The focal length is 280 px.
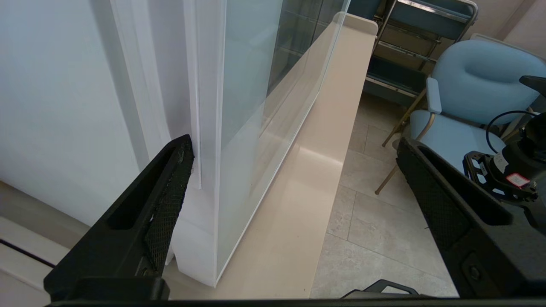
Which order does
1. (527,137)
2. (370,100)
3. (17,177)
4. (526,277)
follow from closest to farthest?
1. (526,277)
2. (17,177)
3. (527,137)
4. (370,100)

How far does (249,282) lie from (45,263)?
18.7 centimetres

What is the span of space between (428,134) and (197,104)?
154.0 centimetres

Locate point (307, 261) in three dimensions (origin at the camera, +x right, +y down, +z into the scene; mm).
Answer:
(39, 120, 314)

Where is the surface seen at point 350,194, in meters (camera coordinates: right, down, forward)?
(0.466, 0.235, 1.674)

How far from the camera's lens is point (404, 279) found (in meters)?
1.385

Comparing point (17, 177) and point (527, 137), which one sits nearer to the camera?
point (17, 177)

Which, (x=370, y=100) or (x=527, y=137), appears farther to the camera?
(x=370, y=100)

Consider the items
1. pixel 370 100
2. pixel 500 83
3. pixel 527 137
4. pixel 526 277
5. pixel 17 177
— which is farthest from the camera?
pixel 370 100

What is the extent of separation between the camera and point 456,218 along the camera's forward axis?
9.3 centimetres

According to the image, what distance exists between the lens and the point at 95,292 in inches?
2.54

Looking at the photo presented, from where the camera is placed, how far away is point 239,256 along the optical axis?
1.000 feet

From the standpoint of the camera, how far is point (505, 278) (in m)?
0.073

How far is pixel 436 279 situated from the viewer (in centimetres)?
142.6

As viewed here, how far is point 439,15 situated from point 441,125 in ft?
2.403

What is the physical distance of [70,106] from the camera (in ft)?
0.502

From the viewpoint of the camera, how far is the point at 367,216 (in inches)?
62.60

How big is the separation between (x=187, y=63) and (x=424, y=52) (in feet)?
7.695

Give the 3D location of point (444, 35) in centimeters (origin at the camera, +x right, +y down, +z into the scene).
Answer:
(108.3, -75.5, 174.7)

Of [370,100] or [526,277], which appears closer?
[526,277]

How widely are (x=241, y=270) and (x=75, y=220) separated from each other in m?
0.186

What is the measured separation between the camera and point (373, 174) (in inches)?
71.80

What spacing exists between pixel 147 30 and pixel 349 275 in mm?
1446
